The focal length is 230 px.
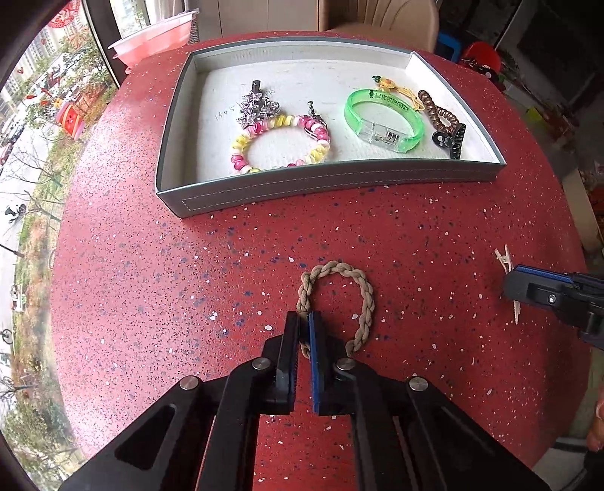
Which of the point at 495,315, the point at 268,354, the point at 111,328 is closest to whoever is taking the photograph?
the point at 268,354

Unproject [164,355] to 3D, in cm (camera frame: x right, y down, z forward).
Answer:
(-9.0, 6.2, 12.0)

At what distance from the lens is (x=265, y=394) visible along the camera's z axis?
0.228 ft

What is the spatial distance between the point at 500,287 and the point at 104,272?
0.329 m

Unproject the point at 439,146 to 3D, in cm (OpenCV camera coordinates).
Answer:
(13.3, -11.1, 18.4)

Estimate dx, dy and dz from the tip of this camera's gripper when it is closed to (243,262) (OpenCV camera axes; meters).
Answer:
(-0.038, -0.032, 0.011)

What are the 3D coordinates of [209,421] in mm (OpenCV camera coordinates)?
(-34, 58, 63)

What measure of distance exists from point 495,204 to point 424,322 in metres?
0.157

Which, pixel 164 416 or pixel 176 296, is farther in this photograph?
pixel 176 296

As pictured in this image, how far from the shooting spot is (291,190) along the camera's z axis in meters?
0.146

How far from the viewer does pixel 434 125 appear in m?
0.188

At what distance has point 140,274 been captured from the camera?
13.2cm

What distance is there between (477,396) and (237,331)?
194mm

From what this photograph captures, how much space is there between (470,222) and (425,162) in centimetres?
7.7

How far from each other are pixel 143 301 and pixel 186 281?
3.7cm

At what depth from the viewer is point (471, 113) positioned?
170 mm

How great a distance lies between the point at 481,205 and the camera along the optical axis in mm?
174

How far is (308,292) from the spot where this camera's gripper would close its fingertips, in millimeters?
16

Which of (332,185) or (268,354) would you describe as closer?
(268,354)

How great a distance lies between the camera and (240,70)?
0.195 meters

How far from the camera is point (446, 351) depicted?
0.135m

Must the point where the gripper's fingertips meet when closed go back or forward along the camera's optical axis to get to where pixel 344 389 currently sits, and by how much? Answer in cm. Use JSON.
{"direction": "back", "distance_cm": 6.0}

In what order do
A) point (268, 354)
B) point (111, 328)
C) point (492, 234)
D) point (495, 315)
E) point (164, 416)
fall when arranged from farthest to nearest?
point (492, 234) → point (495, 315) → point (111, 328) → point (268, 354) → point (164, 416)

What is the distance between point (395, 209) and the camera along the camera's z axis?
161mm

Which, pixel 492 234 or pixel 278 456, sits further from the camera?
pixel 492 234

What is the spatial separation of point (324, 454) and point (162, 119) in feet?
1.044

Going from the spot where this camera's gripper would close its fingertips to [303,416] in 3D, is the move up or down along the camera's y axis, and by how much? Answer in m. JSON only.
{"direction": "down", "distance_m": 0.062}
